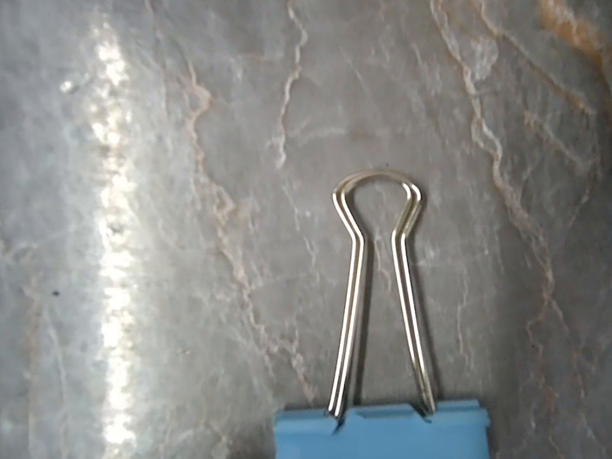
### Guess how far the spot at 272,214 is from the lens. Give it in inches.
Roughly 4.0 inches from the viewpoint.

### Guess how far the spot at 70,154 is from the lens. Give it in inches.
Roughly 4.2 inches from the viewpoint.

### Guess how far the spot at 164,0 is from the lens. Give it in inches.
Roughly 4.1 inches from the viewpoint.

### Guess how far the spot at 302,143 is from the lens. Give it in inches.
Roughly 4.0 inches from the viewpoint.

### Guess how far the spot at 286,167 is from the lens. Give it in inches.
Roughly 4.0 inches from the viewpoint.

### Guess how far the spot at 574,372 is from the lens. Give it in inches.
Roughly 3.8 inches from the viewpoint.

